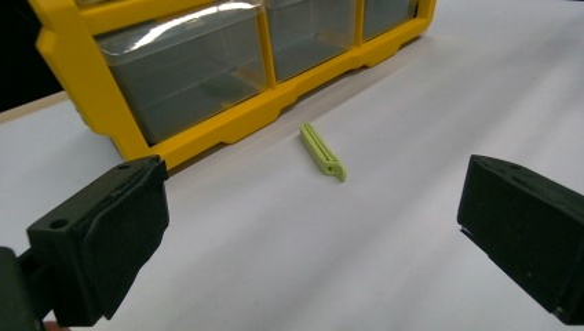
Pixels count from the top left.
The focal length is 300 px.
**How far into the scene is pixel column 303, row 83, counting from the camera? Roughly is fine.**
roughly 28cm

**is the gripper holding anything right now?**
no, it's empty

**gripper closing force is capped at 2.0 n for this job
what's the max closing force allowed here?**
2.0 n

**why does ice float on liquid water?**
ice is less dense than liquid water because its molecules spread out into an open crystal structure when it freezes.

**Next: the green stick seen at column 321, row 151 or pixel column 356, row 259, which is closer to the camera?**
pixel column 356, row 259

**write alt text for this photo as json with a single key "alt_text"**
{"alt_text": "open black gripper jaws facing a small light-green plastic piece in front of a yellow organizer with clear drawers"}

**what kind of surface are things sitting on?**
a smooth white tabletop

